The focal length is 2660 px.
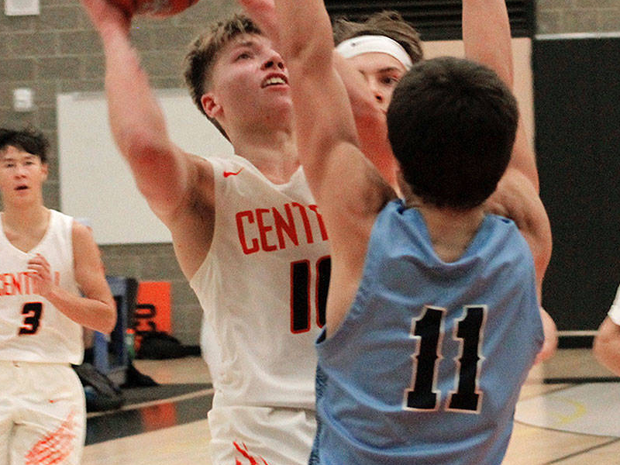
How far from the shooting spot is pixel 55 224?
10.9 m

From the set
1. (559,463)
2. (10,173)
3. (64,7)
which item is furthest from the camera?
(64,7)

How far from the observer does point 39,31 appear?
2699 centimetres

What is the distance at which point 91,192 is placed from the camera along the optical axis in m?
26.4

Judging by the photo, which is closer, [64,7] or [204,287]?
[204,287]

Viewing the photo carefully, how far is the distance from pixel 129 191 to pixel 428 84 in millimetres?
22359

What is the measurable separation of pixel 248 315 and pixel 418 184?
1553 millimetres

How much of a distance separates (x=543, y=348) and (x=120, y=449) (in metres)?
11.8

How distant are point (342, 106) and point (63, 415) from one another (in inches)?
231

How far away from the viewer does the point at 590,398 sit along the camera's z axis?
19131 mm

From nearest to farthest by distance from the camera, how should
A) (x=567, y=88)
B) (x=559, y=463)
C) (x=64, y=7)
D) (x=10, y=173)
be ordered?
(x=10, y=173) → (x=559, y=463) → (x=567, y=88) → (x=64, y=7)

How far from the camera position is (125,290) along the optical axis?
22.1 metres

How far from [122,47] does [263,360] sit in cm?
89

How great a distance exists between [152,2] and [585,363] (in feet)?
58.2

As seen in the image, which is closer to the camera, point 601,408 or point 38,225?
point 38,225

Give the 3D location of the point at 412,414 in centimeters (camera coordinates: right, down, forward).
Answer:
(16, 28, 410)

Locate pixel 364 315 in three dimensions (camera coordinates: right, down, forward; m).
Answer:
(0.08, 0.13, 4.09)

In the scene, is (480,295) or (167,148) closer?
(480,295)

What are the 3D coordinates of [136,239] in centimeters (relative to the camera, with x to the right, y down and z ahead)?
(-171, 6, 2637)

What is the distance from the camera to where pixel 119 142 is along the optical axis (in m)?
4.88

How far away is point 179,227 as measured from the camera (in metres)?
5.61

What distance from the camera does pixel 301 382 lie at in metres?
5.51

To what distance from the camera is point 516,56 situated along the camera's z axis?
24.1 m
